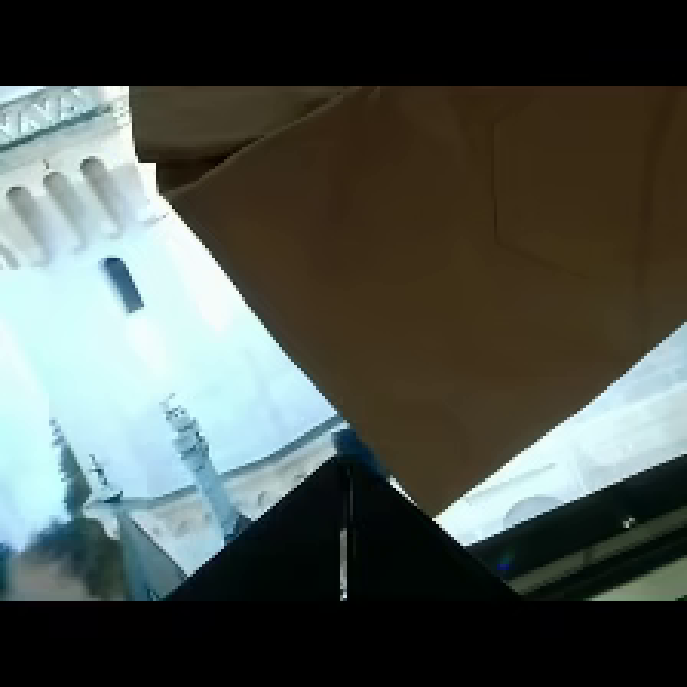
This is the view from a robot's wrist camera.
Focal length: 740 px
Where along the depth axis is point column 84, row 253, counting from the camera?
A) 20.5 cm B) 10.0 cm C) 42.1 cm
C) 42.1 cm
From the camera, how far is point column 207, row 274?
A) 62.9 cm B) 42.5 cm C) 19.3 cm D) 28.6 cm
B) 42.5 cm
Can you estimate how far point column 621, row 513 is from point column 207, row 274?
A) 28.4 cm B) 58.9 cm C) 13.7 cm
A) 28.4 cm
Checking: how far is point column 621, row 513 from my camera right now?
A) 75.9 cm B) 44.1 cm
B) 44.1 cm
the depth at point column 78, row 289?
A) 42.6 cm B) 83.8 cm
A) 42.6 cm
How far into the scene is point column 84, row 440, counting from the camera?
A) 11.6 cm B) 22.8 cm C) 87.1 cm D) 44.5 cm
D) 44.5 cm
